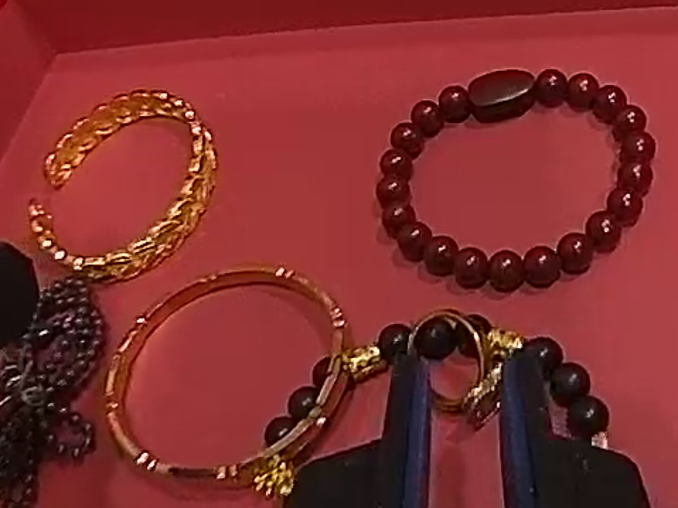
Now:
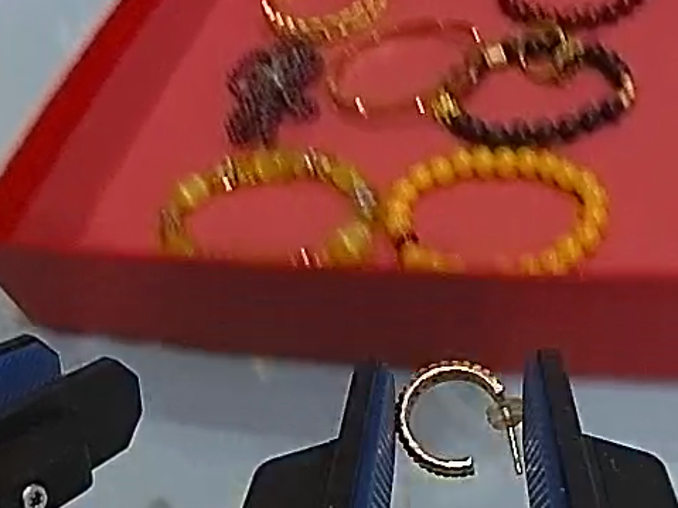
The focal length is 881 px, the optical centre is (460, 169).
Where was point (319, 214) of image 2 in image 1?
out of view
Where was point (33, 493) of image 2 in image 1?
on the gripper
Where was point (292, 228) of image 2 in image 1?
out of view
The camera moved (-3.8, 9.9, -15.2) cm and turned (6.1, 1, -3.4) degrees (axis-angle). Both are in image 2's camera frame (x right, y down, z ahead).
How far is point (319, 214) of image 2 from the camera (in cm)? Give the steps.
In image 1: out of view, so can't triangulate
Depth by eye ≈ 29.1 cm
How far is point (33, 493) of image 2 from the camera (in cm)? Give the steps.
In image 1: it moves with the camera, so can't triangulate
Depth by eye ≈ 11.2 cm
